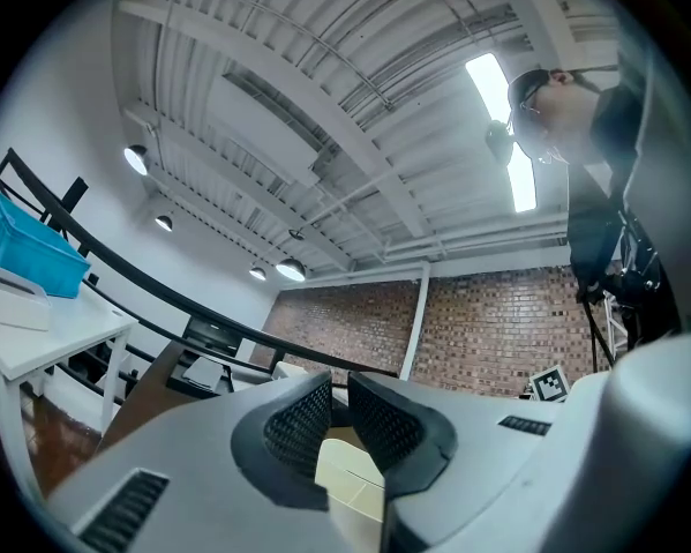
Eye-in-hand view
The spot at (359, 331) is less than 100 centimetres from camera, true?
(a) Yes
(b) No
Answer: (b) No
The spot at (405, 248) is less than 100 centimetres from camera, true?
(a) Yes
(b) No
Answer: (b) No
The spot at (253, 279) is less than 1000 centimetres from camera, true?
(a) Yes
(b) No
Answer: (a) Yes
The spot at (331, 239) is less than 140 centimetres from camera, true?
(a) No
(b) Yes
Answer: (a) No
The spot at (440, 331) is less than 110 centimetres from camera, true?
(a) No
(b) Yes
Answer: (a) No
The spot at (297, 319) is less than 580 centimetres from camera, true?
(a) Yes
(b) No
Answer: (a) Yes
